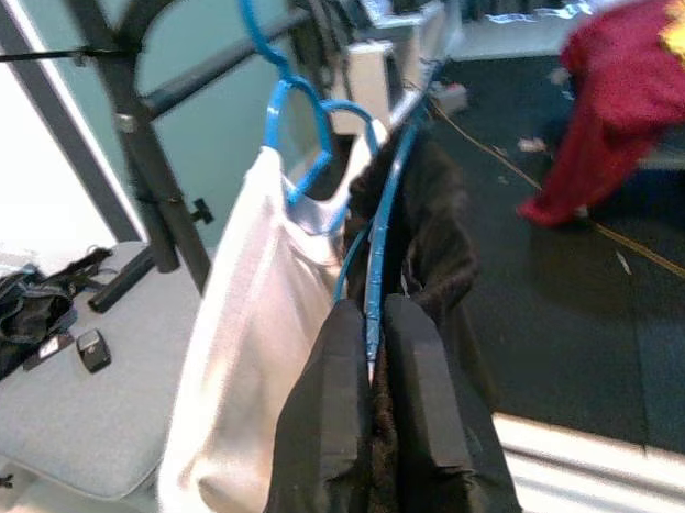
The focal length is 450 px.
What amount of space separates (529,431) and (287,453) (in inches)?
39.14

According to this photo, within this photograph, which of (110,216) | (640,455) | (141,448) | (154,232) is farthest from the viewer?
(110,216)

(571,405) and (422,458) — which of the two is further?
(571,405)

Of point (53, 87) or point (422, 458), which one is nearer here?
point (422, 458)

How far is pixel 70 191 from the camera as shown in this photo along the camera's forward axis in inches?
42.32

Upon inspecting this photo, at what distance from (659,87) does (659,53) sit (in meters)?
0.127

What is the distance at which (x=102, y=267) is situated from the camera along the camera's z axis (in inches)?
40.10

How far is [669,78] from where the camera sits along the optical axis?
3.565 ft

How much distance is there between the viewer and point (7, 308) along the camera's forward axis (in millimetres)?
846

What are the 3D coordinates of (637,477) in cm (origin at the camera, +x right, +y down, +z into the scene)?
(54.3, 40.7, 81.6)

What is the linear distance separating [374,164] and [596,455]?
0.947m

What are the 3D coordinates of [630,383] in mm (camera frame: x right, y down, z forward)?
(614, 272, 944)

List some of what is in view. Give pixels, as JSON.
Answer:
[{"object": "white garment", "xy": [242, 368]}, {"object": "blue hanger", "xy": [375, 241]}]

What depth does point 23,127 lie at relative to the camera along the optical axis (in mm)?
975

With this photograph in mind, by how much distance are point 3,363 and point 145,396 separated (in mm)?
318

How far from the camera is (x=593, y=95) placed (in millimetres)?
1146

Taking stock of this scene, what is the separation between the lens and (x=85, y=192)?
1.095m

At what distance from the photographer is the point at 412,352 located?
0.250 feet
